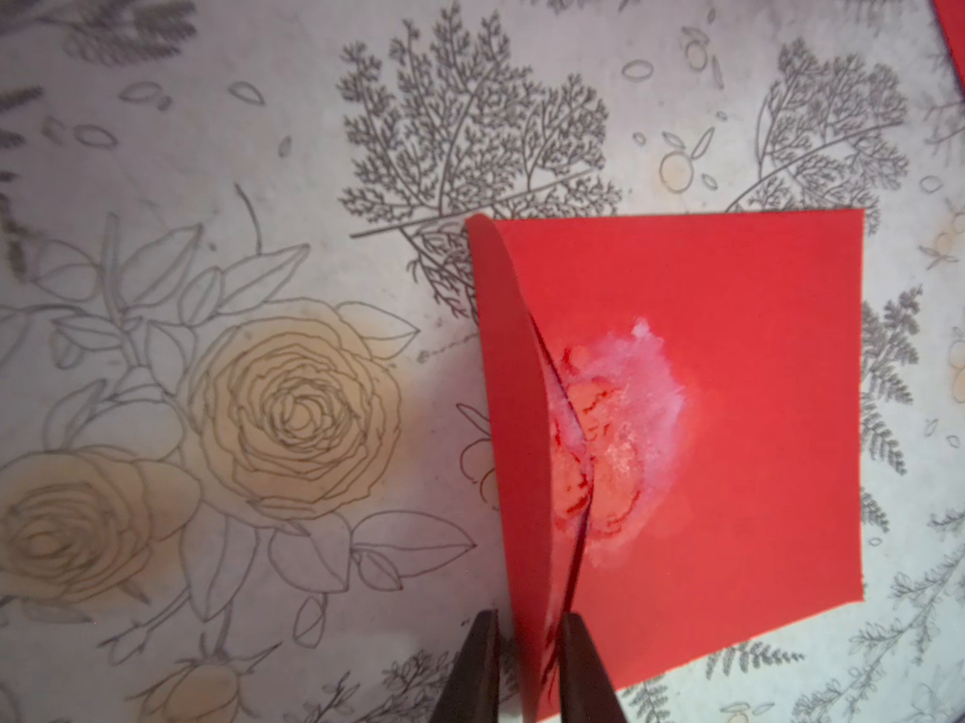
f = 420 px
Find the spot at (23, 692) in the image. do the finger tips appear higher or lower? higher
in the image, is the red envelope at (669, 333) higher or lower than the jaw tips higher
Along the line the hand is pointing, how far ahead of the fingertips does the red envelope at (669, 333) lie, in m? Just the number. 0.035
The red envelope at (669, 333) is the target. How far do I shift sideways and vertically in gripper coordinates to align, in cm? 3.2 to the right and 5.3 up
